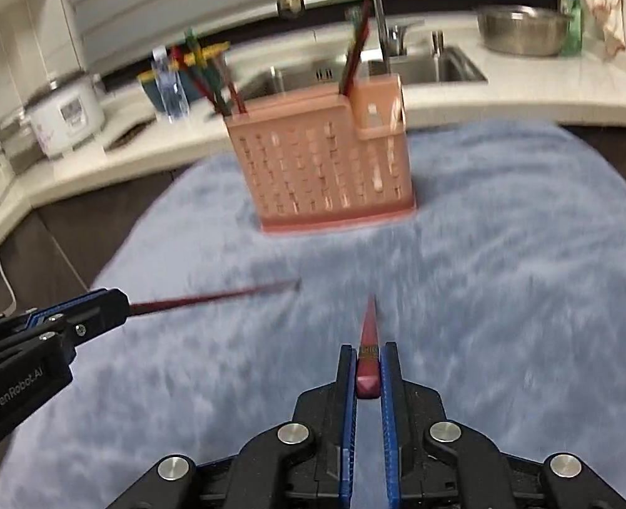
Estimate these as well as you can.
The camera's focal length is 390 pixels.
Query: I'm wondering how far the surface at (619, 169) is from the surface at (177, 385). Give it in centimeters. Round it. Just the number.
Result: 79
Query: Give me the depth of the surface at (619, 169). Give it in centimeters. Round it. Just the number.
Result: 55
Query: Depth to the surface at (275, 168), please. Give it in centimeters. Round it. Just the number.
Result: 41
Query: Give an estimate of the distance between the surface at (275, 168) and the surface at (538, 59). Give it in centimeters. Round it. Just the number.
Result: 74
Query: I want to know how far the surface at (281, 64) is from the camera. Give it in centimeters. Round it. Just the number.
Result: 108
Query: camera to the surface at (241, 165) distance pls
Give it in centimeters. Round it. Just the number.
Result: 42
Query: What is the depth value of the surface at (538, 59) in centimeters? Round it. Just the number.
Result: 72
